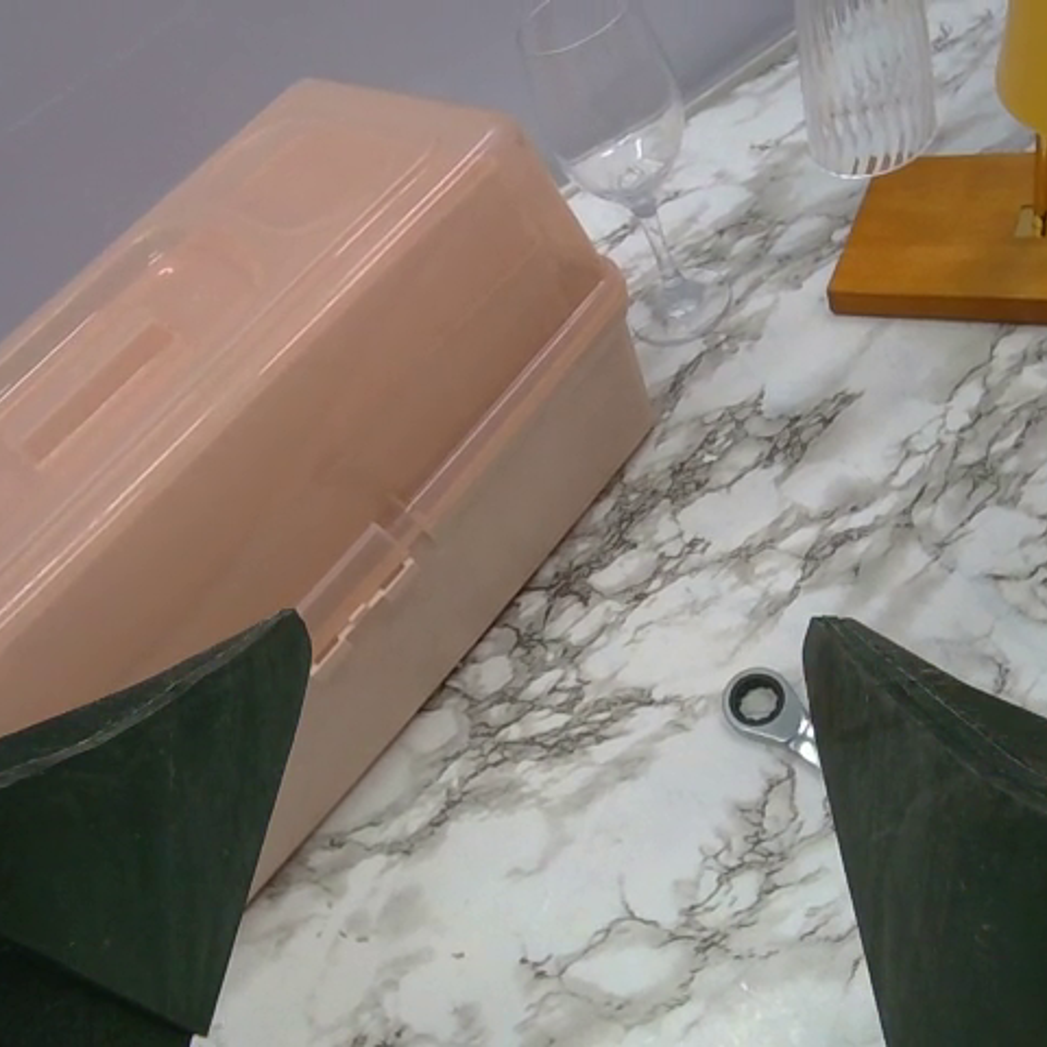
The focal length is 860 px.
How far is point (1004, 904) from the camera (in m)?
0.079
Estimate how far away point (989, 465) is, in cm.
42.7
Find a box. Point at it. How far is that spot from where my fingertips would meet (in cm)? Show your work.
Where the fingertips would meet: at (560, 641), depth ≈ 14.9 cm
Box: at (341, 387), depth ≈ 34.9 cm
Forward = object depth - fingertip depth = 34.9 - 14.9 = 20.0 cm
Right of the fingertips ≈ -9.8 cm
Down from the fingertips ≈ -7.9 cm
Total distance = √(forward² + right² + down²) = √(20.0² + (-9.8)² + (-7.9)²) = 23.6 cm
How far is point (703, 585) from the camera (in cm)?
44.9
